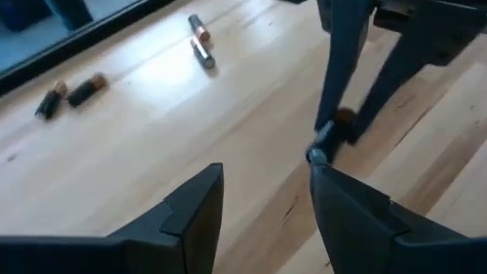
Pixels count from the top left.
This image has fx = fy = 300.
Poking the copper-tipped battery located at [94, 83] so it moves away from the image's vertical centre line: right or left side?
Answer: right
If the small battery located at [204, 57] is towed to the right on screen, is it being pulled toward the copper-tipped battery located at [94, 83]?
Answer: no
